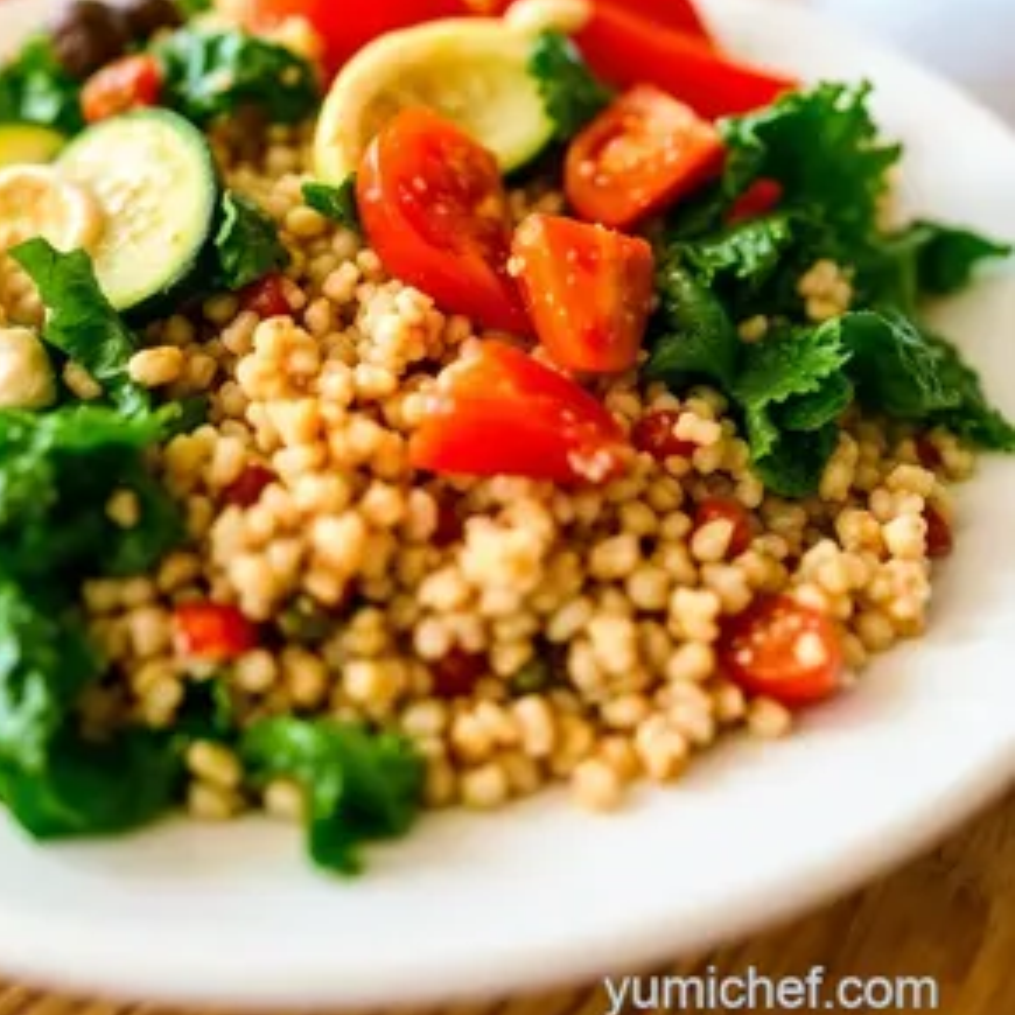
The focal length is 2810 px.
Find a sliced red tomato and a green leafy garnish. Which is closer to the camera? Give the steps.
Sliced red tomato: pixel (673, 64), depth: about 64.7 cm
Green leafy garnish: pixel (341, 782), depth: about 49.2 cm
Depths: 49.2 < 64.7
Answer: green leafy garnish
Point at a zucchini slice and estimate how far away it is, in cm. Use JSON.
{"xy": [442, 85], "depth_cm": 62.2}
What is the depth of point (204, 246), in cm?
57.3
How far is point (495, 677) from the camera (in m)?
0.52
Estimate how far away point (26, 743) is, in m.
0.49
